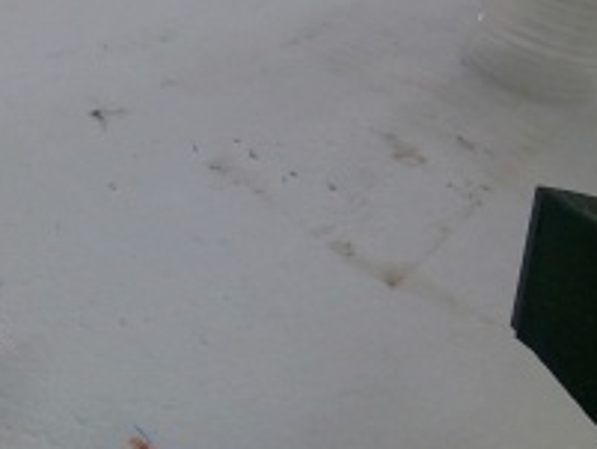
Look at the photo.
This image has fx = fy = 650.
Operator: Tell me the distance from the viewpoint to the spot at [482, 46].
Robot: about 32.6 centimetres
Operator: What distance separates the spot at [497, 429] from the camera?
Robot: about 16.3 centimetres
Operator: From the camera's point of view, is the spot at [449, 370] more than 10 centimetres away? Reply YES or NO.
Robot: YES
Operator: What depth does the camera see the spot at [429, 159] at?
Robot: about 25.7 centimetres
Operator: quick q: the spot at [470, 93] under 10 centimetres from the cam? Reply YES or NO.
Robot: NO
